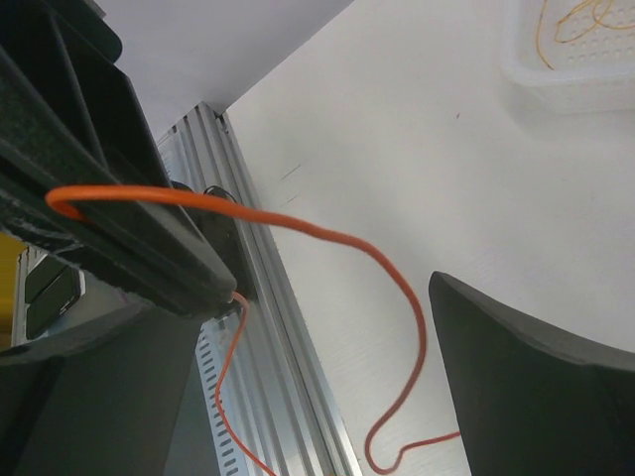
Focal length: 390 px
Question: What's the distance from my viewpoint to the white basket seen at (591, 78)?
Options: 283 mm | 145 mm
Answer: 283 mm

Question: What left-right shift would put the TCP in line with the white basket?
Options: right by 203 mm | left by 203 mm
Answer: right by 203 mm

